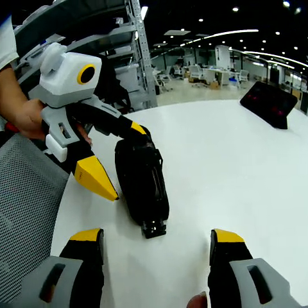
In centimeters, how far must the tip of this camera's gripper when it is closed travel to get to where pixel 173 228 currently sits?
3.2

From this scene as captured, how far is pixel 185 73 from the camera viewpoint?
13.989 feet

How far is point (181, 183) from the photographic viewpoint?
196mm

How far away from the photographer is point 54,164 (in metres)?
0.248

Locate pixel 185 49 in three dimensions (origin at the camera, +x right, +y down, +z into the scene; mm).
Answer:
(1259, -4357, 4259)

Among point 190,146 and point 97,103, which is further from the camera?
point 190,146

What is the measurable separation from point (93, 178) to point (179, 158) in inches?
6.54

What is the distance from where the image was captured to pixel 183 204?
6.55 inches

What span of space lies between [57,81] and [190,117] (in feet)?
1.147

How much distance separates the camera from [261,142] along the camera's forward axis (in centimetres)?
23.3

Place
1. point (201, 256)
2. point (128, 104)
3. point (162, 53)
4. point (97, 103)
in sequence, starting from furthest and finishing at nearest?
point (162, 53)
point (128, 104)
point (97, 103)
point (201, 256)

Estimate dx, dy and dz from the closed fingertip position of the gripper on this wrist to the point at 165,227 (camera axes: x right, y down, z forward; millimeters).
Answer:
(7, 15, 20)

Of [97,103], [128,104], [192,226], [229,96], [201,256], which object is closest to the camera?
[201,256]

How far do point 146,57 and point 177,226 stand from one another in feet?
3.249

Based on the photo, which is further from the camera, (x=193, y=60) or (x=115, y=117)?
(x=193, y=60)

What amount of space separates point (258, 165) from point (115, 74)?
1039mm

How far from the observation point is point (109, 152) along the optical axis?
1.016 ft

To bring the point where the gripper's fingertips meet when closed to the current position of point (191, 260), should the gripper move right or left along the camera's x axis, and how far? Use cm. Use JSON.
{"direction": "right", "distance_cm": 3.3}

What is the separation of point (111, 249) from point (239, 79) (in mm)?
4737

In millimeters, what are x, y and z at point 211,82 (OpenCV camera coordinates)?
(1638, -2106, 3303)

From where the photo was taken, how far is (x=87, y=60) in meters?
0.106

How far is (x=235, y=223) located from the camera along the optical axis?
0.127m

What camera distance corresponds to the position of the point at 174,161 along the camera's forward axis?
9.36 inches

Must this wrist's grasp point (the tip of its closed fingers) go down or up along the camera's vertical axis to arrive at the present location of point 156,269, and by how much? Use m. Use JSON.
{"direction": "down", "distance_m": 0.050}

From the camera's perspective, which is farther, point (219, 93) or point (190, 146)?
point (219, 93)

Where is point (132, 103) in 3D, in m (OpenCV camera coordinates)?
(-0.184, -0.438, 1.099)

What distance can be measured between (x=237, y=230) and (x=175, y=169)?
136 mm
